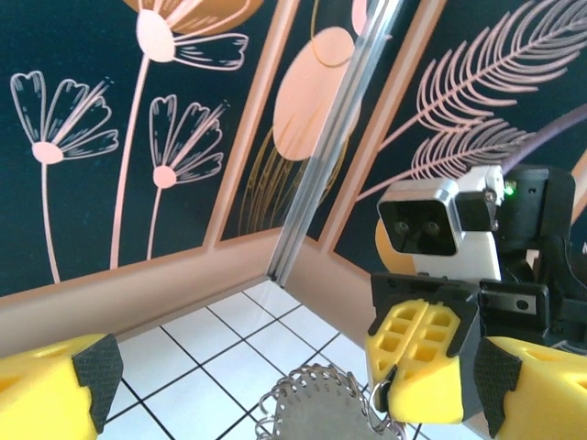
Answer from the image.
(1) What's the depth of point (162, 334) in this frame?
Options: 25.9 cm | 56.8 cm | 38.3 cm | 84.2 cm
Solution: 56.8 cm
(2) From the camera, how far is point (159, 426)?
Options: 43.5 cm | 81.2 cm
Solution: 43.5 cm
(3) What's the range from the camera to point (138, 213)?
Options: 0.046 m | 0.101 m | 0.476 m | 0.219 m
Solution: 0.476 m
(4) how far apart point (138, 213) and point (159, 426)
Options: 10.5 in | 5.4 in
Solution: 10.5 in
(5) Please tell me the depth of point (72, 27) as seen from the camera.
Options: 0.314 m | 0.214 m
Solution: 0.314 m
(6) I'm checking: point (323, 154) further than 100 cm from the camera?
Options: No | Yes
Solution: No
